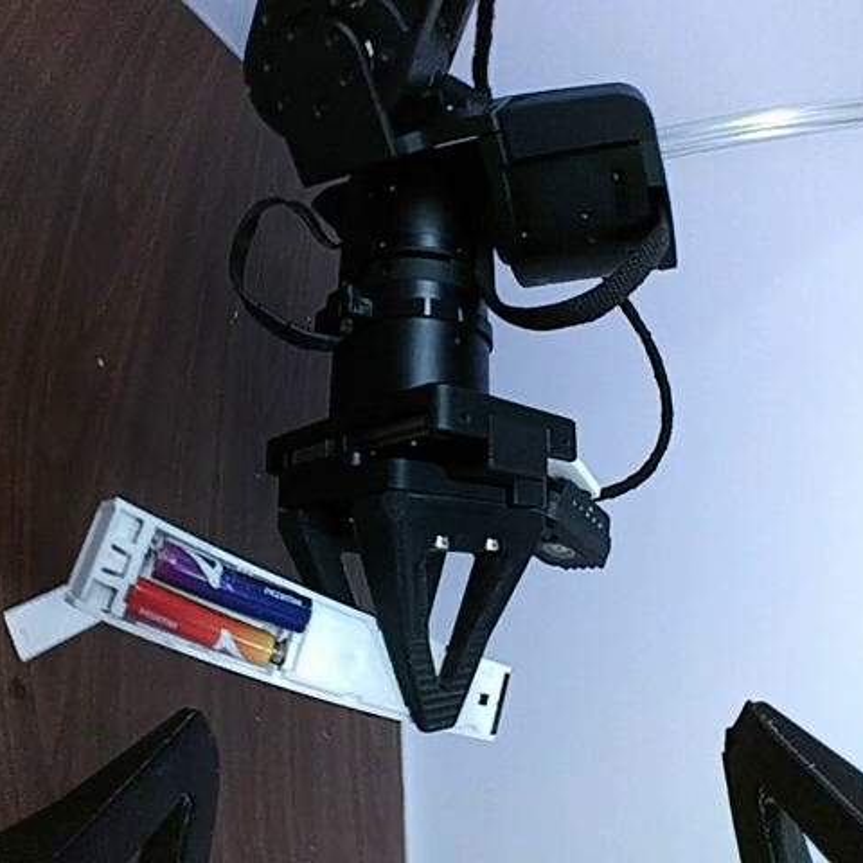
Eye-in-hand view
[request] Gripper yanks the dark blue-purple battery located at <245, 594> sideways, camera view: which way does it go, left or right?
Options: left | right
[reply] right
[request] To come at the dark blue-purple battery located at <245, 594> from its side facing away from the gripper, should you approach it from its left or right, in the camera's view?
Options: left | right
[reply] left
